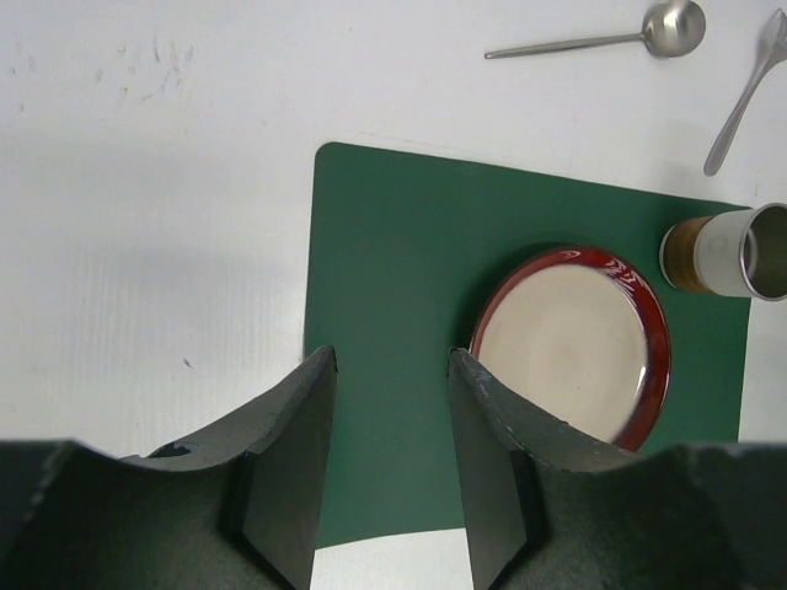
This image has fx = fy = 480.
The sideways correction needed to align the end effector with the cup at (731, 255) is 26.2 cm to the right.
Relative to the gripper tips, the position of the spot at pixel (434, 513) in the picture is lower.
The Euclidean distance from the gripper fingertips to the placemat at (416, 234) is 23.2 cm.
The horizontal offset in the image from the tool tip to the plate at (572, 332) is 15.1 cm to the right.
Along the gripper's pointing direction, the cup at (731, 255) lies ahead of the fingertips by 18.3 cm.
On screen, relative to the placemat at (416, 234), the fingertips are lower.
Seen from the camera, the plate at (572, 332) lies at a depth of 40.9 cm.
